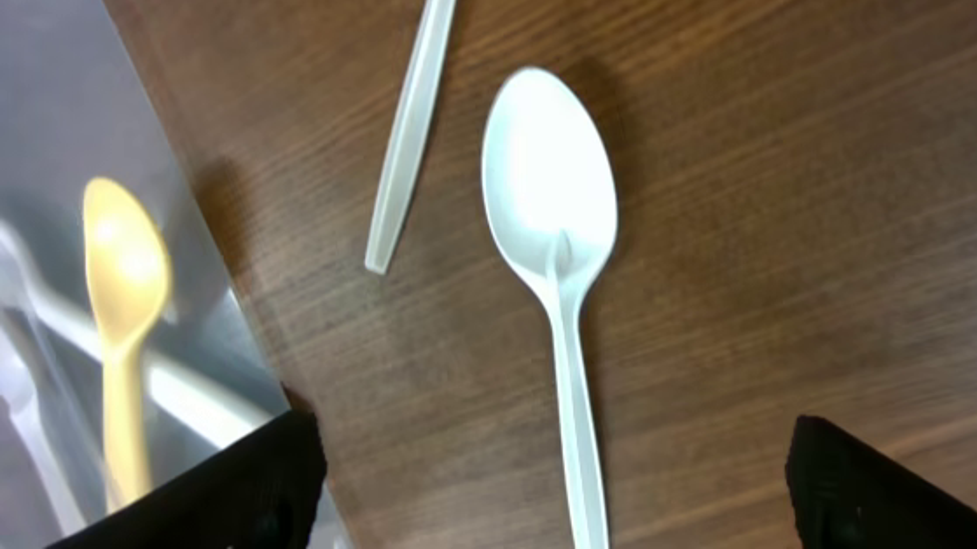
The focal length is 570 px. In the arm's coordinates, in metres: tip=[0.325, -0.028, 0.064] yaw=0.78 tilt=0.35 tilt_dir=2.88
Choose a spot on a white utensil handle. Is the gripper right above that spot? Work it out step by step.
White utensil handle: at (572, 392)
Where the gripper would land: (601, 318)
Gap right in the picture ≈ -0.008 m
Gap up in the picture ≈ -0.024 m
Picture right, in the arm's axes = (cos(yaw), sin(yaw)) = (cos(0.78), sin(0.78)) = (0.711, 0.703)
Picture up, in the arm's axes = (-sin(yaw), cos(yaw)) = (-0.703, 0.711)
Move = gap right · picture right + gap up · picture up = -0.008 · (0.711, 0.703) + (-0.024) · (-0.703, 0.711) = (0.011, -0.023) m
New position = tip + move = (0.325, -0.028) + (0.011, -0.023) = (0.336, -0.051) m
Length of the move = √(0.011² + (-0.023)²) = 0.025 m
Lined up (within 0.02 m)? 0.025 ≥ 0.02, so no
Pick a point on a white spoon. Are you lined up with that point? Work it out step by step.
White spoon: at (549, 193)
Where the gripper would land: (601, 318)
Gap right in the picture ≈ -0.014 m
Gap up in the picture ≈ 0.037 m
Picture right, in the arm's axes = (cos(yaw), sin(yaw)) = (cos(0.78), sin(0.78)) = (0.711, 0.703)
Picture up, in the arm's axes = (-sin(yaw), cos(yaw)) = (-0.703, 0.711)
Move = gap right · picture right + gap up · picture up = -0.014 · (0.711, 0.703) + 0.037 · (-0.703, 0.711) = (-0.036, 0.016) m
New position = tip + move = (0.325, -0.028) + (-0.036, 0.016) = (0.289, -0.012) m
Length of the move = √((-0.036)² + 0.016²) = 0.039 m
Lined up (within 0.02 m)? 0.039 ≥ 0.02, so no
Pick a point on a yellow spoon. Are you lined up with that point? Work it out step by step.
Yellow spoon: at (126, 249)
Where the gripper would land: (601, 318)
Gap right in the picture ≈ -0.152 m
Gap up in the picture ≈ 0.017 m
Picture right, in the arm's axes = (cos(yaw), sin(yaw)) = (cos(0.78), sin(0.78)) = (0.711, 0.703)
Picture up, in the arm's axes = (-sin(yaw), cos(yaw)) = (-0.703, 0.711)
Move = gap right · picture right + gap up · picture up = -0.152 · (0.711, 0.703) + 0.017 · (-0.703, 0.711) = (-0.120, -0.095) m
New position = tip + move = (0.325, -0.028) + (-0.120, -0.095) = (0.205, -0.123) m
Length of the move = √((-0.120)² + (-0.095)²) = 0.153 m
Lined up (within 0.02 m)? 0.153 ≥ 0.02, so no
